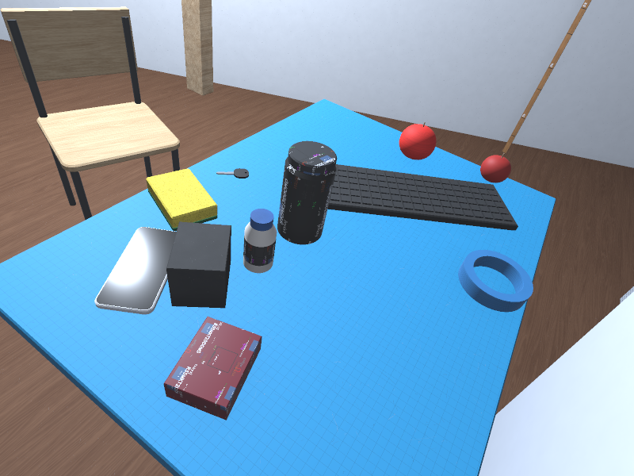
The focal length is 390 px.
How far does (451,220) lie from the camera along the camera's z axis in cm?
69.7

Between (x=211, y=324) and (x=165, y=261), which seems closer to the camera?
(x=211, y=324)

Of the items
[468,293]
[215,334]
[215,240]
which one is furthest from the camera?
[468,293]

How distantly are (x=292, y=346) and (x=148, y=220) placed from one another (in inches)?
11.66

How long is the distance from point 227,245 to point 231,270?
0.074 m

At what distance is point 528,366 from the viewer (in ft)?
5.372

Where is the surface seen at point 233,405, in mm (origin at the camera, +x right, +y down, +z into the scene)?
(-87, 175, 407)

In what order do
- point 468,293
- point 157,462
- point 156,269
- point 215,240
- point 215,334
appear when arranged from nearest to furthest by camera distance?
point 215,334 → point 215,240 → point 156,269 → point 468,293 → point 157,462

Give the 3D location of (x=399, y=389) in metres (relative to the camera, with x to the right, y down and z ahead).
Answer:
(0.096, 0.176, 0.451)

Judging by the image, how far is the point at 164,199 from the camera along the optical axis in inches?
23.00

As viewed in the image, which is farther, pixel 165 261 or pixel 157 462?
pixel 157 462

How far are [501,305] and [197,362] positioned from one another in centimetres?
41.8

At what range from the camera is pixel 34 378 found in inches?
50.74

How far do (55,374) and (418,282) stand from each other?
1.320 meters

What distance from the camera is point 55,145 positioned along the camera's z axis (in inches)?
57.64

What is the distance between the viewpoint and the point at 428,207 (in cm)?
69.8

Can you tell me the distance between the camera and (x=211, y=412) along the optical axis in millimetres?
394

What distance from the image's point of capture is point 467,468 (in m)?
0.400

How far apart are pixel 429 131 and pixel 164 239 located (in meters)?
0.562

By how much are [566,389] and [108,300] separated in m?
0.976

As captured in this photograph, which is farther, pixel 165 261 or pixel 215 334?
pixel 165 261

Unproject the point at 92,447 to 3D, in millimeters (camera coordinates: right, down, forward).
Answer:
(-676, 629, 1172)

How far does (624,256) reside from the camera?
91.58 inches
